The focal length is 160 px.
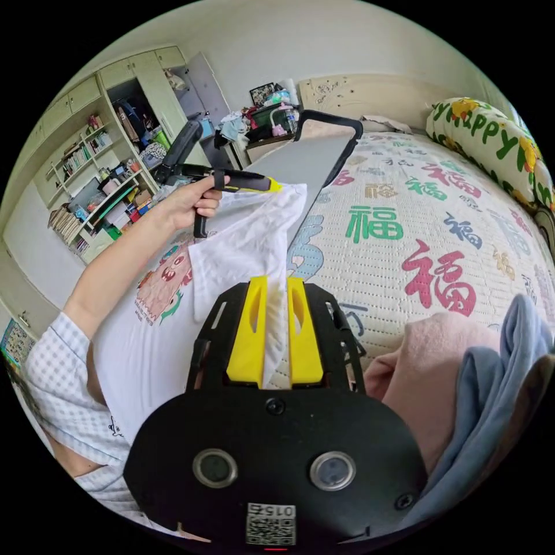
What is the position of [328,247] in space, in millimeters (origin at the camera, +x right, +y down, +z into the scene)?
(78, -51, 244)

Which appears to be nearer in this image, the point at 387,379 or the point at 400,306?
the point at 387,379

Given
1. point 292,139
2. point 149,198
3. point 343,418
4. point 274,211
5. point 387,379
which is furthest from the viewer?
point 149,198

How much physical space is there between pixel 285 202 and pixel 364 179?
24.2cm

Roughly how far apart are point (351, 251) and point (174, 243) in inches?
17.34

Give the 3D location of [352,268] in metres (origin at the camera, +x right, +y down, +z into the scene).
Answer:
(0.102, -0.017, 0.208)

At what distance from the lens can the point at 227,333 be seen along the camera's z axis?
2.93 inches

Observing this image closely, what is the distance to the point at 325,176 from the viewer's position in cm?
40.0

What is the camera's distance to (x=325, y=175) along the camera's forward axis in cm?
40.1

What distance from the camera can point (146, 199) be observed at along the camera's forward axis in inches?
61.18

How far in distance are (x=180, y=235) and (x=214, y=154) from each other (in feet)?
8.761

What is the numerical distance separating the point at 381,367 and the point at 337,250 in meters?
0.173

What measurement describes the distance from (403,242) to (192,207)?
0.365 metres

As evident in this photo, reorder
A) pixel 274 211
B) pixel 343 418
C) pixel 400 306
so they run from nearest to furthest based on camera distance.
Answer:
1. pixel 343 418
2. pixel 400 306
3. pixel 274 211

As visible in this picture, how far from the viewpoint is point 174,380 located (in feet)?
0.518

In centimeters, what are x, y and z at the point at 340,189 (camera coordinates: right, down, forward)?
(15.3, -22.4, 34.7)

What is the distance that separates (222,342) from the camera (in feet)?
0.231

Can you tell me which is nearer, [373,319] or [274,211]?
[373,319]

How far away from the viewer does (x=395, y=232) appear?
0.220 metres

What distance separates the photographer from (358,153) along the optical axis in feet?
1.712

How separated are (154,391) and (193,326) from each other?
0.114m

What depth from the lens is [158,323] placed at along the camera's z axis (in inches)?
9.17
